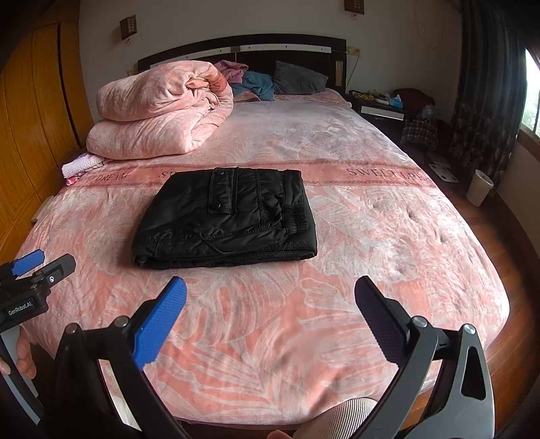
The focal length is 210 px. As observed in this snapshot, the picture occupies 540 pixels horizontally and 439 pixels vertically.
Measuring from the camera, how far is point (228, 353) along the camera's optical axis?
0.742 ft

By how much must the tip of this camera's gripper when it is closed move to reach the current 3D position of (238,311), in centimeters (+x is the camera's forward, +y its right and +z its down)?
(14.3, -4.7, 9.2)

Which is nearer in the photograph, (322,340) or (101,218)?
(322,340)

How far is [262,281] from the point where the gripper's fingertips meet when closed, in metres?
0.187

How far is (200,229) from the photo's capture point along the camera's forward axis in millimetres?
316

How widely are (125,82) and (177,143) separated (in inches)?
16.92

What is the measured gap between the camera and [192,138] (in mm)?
650

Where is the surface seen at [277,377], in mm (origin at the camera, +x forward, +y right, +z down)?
(198, 8, 190)

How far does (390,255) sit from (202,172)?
0.405 meters

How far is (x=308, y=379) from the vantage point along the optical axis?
0.631 feet

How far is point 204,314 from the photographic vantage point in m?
0.267

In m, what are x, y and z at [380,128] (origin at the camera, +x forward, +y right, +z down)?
(1.361, 0.875, -0.739)

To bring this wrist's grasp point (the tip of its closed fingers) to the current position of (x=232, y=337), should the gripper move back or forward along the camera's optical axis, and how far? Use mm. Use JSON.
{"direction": "forward", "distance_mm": 114}

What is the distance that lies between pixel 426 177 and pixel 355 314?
563mm

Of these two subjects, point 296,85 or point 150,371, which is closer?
point 150,371

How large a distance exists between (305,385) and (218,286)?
194 millimetres

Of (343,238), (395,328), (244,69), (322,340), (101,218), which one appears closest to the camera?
(395,328)

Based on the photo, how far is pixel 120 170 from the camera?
60.9 cm

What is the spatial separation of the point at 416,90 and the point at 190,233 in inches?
79.41

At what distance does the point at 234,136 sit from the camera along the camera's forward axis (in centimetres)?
73.0

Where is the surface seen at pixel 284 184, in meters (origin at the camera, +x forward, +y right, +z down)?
(0.374, 0.025, -0.066)

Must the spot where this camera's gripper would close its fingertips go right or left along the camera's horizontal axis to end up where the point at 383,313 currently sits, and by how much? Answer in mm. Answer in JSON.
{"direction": "right", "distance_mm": 48}

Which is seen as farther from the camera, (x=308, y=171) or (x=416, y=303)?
(x=308, y=171)

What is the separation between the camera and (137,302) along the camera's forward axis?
0.276 m

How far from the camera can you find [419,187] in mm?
492

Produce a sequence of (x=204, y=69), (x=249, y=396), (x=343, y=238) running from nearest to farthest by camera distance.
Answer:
1. (x=249, y=396)
2. (x=343, y=238)
3. (x=204, y=69)

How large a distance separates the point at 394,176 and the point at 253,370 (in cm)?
59.5
